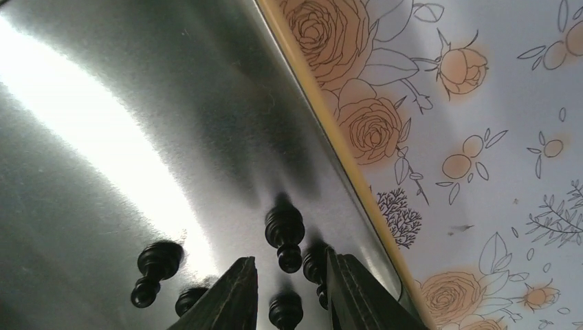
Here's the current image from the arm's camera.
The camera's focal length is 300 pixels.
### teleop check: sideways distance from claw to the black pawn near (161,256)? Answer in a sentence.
The side-to-side move that centers the gripper on the black pawn near (161,256) is 0.054 m left.

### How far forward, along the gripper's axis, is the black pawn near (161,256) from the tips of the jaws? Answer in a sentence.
In the gripper's forward direction, the gap from the tips to the black pawn near (161,256) measures 0.016 m.

